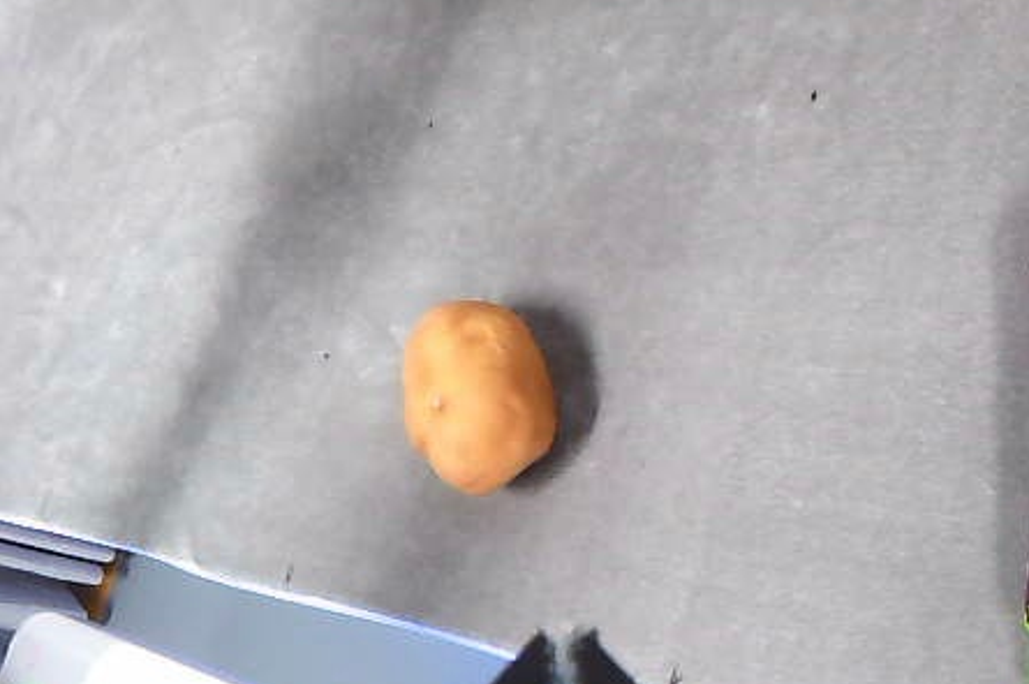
### The potato: how wide?
62mm.

### please estimate depth for the potato
422mm.

